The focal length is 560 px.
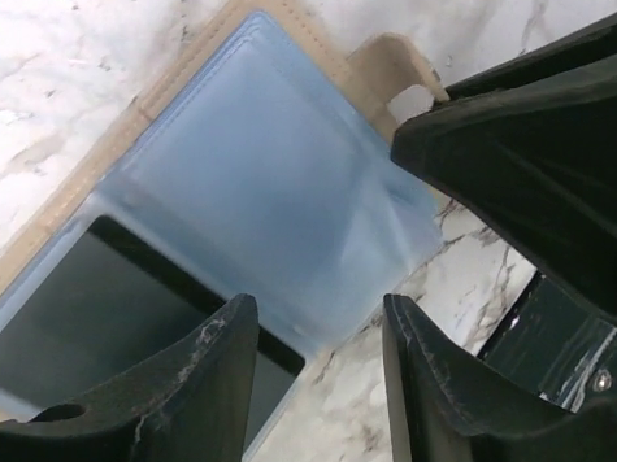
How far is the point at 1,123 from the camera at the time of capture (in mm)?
154

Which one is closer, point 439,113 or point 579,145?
point 579,145

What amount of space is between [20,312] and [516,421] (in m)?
0.14

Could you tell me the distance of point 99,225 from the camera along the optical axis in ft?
0.53

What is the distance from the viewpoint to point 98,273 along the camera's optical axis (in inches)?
6.41

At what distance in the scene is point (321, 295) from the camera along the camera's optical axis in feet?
0.64

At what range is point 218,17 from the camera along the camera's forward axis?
0.572 feet

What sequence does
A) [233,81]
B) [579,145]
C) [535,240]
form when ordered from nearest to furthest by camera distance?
[579,145]
[535,240]
[233,81]

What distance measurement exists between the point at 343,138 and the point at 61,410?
131 mm

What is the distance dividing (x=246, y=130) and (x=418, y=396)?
0.373 ft

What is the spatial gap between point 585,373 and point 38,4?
281mm

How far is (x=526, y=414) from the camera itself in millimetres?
70

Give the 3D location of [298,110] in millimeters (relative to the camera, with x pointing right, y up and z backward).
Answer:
(-3, 38, -180)

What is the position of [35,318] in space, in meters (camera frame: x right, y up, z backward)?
(-0.074, -0.024, -0.159)

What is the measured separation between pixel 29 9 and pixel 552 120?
5.37 inches

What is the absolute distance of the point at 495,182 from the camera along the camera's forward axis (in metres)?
0.15

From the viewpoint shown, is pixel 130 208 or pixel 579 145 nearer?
pixel 579 145

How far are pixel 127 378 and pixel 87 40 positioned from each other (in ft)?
0.35

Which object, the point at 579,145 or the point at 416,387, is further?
the point at 579,145

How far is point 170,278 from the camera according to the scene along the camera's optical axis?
0.17 m

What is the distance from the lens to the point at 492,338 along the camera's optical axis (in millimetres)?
249

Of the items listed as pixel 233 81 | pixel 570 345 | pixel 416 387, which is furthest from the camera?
pixel 570 345

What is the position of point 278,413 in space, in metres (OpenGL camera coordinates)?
(-0.010, -0.066, -0.202)
